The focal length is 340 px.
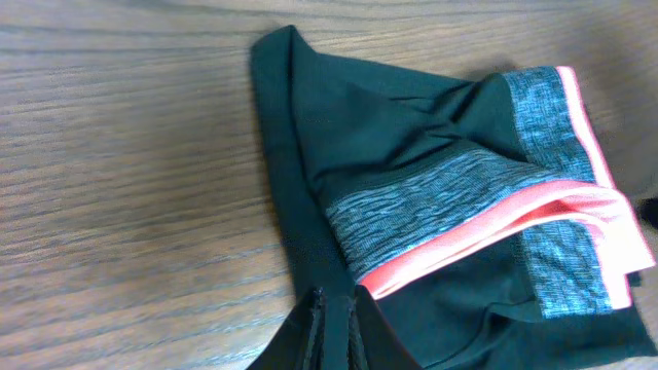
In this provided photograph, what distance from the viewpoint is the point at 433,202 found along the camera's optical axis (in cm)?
15.5

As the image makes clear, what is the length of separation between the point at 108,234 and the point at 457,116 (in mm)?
215

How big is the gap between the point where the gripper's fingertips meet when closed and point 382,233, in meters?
0.062

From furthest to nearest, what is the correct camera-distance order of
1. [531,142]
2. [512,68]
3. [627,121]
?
[627,121] → [512,68] → [531,142]

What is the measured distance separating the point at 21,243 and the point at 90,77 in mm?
92

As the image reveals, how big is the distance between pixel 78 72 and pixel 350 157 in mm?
157

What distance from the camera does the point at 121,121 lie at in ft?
0.600

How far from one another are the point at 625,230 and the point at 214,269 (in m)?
0.223

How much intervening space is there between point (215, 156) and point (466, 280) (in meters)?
0.162

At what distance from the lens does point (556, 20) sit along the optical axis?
0.303 m

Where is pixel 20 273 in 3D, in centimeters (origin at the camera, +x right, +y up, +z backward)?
(-14.7, -4.2, -15.5)

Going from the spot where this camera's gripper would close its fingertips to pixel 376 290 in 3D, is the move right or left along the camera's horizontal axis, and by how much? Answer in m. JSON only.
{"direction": "right", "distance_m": 0.020}

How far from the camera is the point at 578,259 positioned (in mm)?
188

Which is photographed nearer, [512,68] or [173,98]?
[173,98]

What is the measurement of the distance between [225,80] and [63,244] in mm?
122

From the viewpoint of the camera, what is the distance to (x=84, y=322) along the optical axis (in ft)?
0.519

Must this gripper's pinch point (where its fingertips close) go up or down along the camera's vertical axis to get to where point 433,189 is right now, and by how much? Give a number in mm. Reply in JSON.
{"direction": "up", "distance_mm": 32}

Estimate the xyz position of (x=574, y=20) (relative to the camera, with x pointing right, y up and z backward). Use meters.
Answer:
(0.228, 0.156, -0.310)

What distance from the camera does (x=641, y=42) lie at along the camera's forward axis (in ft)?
1.089

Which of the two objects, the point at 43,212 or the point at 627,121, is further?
the point at 627,121

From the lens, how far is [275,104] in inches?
7.88

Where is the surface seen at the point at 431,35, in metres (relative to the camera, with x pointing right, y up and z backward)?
(0.077, 0.116, -0.257)

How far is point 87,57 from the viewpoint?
7.29 inches

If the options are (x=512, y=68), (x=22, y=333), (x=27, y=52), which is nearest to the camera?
(x=22, y=333)

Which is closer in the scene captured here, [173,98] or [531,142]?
[173,98]

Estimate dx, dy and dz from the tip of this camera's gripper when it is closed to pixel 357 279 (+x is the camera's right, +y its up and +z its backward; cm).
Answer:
(1.2, -0.7, -5.0)

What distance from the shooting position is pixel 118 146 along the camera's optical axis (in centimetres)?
17.9
